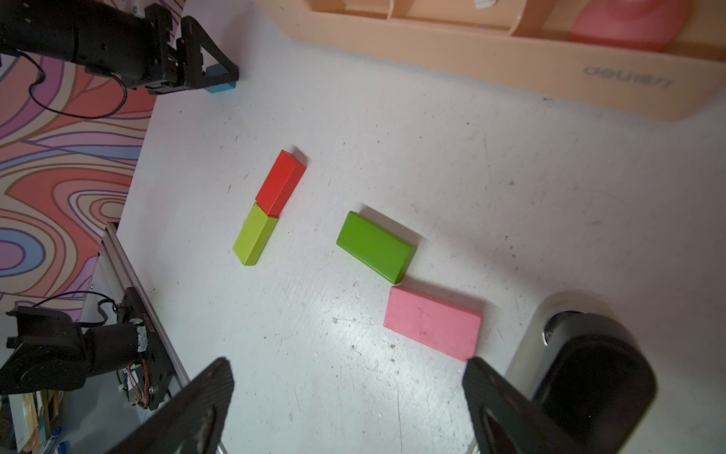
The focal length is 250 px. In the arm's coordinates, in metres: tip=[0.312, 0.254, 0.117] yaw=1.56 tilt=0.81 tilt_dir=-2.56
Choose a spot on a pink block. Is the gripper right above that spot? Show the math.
Pink block: pixel (432, 322)
Spot straight below the gripper: (422, 329)
Gap right in the image ~ 0.007 m
Gap up in the image ~ 0.005 m
Image right, in the arm's axes = (cos(yaw), sin(yaw)) = (cos(1.56), sin(1.56)) = (0.011, 1.000)
Image up, in the arm's axes = (-sin(yaw), cos(yaw)) = (-1.000, 0.011)
Move = gap right * image right + gap up * image up = 0.007 * (0.011, 1.000) + 0.005 * (-1.000, 0.011) = (-0.005, 0.007) m
Goal = tip + move = (0.312, 0.254) + (-0.005, 0.007) = (0.307, 0.261) m
Length of the move = sqrt((-0.005)**2 + 0.007**2) = 0.009 m
Lined up (within 0.02 m)? 0.009 < 0.02, so yes
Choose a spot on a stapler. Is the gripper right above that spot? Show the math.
Stapler: pixel (581, 354)
Spot straight below the gripper: (422, 329)
Gap right in the image ~ 0.074 m
Gap up in the image ~ 0.006 m, after correcting for the viewing angle (in raw pixels, the point is below the landing spot)
Image right, in the arm's axes = (cos(yaw), sin(yaw)) = (cos(1.56), sin(1.56)) = (0.011, 1.000)
Image up, in the arm's axes = (-sin(yaw), cos(yaw)) = (-1.000, 0.011)
Move = gap right * image right + gap up * image up = 0.074 * (0.011, 1.000) + 0.006 * (-1.000, 0.011) = (-0.005, 0.074) m
Goal = tip + move = (0.312, 0.254) + (-0.005, 0.074) = (0.307, 0.328) m
Length of the move = sqrt((-0.005)**2 + 0.074**2) = 0.074 m
Lined up (within 0.02 m)? 0.074 >= 0.02, so no
